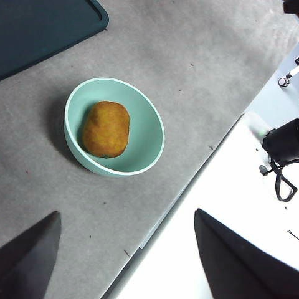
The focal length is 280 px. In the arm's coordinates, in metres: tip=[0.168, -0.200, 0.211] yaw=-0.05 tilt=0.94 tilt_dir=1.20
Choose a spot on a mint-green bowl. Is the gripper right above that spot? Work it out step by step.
Mint-green bowl: at (146, 147)
Where the gripper would land: (51, 269)
Error right in the picture ≈ 0.089 m
Error up in the picture ≈ 0.137 m
Picture right, in the arm's axes = (cos(yaw), sin(yaw)) = (cos(-0.05), sin(-0.05)) = (0.999, -0.050)
Picture up, in the arm's axes = (-sin(yaw), cos(yaw)) = (0.050, 0.999)
Move = error right × picture right + error up × picture up = 0.089 × (0.999, -0.050) + 0.137 × (0.050, 0.999) = (0.096, 0.132) m
New position = tip + move = (0.168, -0.200) + (0.096, 0.132) = (0.264, -0.068) m
Length of the move = √(0.096² + 0.132²) = 0.163 m
Lined up (within 0.02 m)? 0.163 ≥ 0.02, so no
